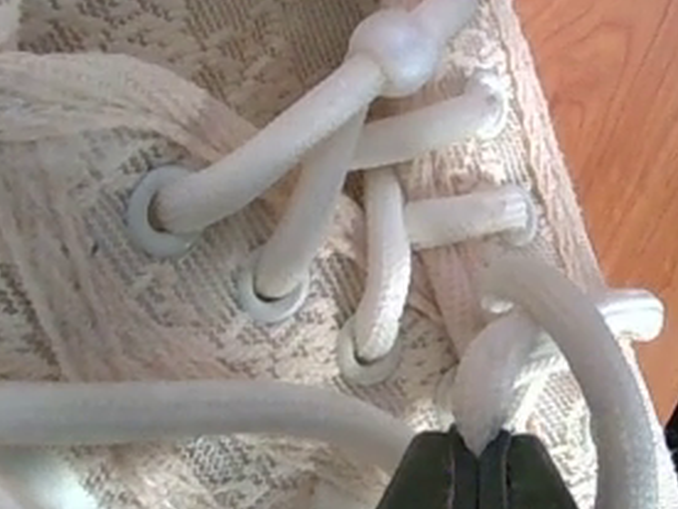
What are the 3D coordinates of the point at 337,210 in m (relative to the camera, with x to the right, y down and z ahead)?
(0.000, -0.005, 0.110)

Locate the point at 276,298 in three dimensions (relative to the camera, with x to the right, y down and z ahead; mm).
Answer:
(-7, 5, 109)

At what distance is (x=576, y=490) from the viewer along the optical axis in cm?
12.8

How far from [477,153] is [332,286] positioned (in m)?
0.026

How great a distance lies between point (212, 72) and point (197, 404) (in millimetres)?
39

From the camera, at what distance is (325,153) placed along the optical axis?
0.103 m

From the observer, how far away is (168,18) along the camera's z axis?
0.357ft

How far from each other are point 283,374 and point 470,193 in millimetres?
32

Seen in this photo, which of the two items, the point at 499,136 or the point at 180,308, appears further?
the point at 499,136

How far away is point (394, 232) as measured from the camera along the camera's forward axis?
0.111m

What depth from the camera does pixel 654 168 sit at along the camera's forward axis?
27.5cm

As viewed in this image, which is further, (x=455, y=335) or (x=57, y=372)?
(x=455, y=335)

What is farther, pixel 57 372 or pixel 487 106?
pixel 487 106

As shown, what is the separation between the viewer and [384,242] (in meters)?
0.111

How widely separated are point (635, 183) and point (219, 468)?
7.63 inches

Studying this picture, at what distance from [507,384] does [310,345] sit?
0.081ft

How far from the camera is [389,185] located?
113 millimetres

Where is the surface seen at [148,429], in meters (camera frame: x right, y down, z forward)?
(-0.017, 0.016, 0.095)

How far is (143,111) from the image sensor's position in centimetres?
9.4

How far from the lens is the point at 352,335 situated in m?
0.114
